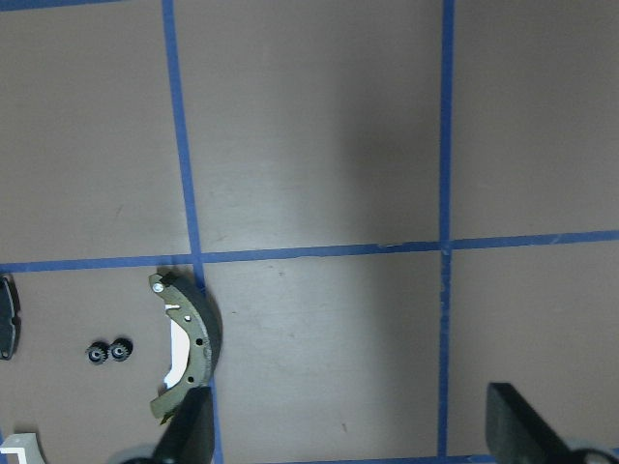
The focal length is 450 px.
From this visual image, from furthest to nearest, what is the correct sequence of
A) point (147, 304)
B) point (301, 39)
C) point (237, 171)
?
point (147, 304), point (237, 171), point (301, 39)

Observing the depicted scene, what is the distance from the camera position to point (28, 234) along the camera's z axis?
0.436 meters

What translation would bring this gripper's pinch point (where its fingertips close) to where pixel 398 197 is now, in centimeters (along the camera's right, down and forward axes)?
(6.9, -9.1, 26.0)

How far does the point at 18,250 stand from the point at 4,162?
0.086 meters

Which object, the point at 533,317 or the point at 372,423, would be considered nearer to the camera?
the point at 533,317

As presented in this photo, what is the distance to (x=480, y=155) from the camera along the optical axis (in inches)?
16.13

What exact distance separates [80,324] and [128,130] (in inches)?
8.04

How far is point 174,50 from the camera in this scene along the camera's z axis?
0.395m

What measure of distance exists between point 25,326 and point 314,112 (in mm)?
364

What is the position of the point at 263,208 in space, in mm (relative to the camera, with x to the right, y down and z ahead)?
(-46, -24, 425)

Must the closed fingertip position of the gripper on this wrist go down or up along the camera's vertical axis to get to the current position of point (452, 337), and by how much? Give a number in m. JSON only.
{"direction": "down", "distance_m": 0.047}

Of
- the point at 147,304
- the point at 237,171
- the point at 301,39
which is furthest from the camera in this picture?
the point at 147,304

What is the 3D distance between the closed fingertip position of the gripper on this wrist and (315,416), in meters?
0.341

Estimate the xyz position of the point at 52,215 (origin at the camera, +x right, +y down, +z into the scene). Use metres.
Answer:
(-0.250, -0.018, 0.431)

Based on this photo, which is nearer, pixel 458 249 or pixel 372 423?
pixel 458 249

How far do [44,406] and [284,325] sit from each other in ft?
0.906

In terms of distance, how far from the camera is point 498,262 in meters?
0.432

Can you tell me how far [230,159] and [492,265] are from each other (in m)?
0.269

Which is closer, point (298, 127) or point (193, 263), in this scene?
point (298, 127)

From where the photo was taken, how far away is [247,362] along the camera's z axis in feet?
1.514

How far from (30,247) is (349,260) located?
1.027ft

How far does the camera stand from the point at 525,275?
1.424 feet

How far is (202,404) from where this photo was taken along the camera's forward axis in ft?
0.436

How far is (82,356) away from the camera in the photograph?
1.523 ft

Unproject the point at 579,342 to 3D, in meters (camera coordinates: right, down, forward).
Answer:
(0.268, 0.109, 0.448)

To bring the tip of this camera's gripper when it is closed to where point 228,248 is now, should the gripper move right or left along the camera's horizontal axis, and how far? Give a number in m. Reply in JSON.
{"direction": "left", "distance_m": 0.093}

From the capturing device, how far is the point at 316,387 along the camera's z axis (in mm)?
466
